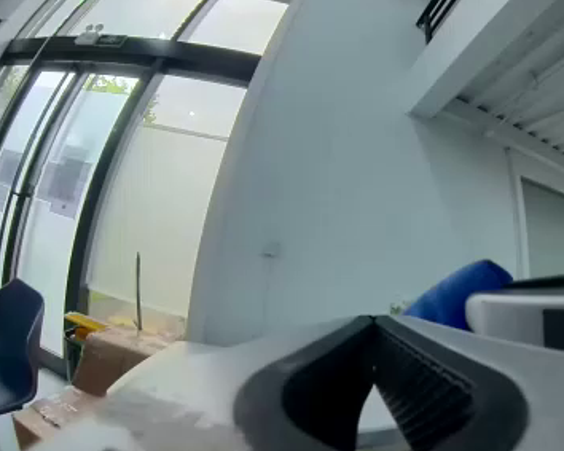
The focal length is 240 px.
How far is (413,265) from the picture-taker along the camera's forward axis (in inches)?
50.44

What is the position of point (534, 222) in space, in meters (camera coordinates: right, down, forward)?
(2.338, 0.046, 1.471)

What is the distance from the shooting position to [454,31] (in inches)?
34.07

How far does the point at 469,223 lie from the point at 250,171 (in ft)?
4.83

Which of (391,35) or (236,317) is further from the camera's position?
(391,35)

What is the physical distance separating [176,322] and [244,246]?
736 millimetres

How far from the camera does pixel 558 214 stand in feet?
4.86

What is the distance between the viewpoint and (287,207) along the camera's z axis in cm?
134.0

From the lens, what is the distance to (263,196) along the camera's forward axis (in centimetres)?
135.1

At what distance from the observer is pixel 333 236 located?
1.31 metres

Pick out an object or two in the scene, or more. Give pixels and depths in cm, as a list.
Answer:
- cloth (453,289): 12.6 cm

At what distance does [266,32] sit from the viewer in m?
1.97

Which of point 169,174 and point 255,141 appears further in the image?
point 169,174

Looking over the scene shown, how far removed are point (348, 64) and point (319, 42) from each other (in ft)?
0.99

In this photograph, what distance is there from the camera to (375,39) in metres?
1.57

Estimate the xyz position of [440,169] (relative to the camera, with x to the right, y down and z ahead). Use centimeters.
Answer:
(107.2, -37.8, 138.0)

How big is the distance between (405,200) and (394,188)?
10.1cm
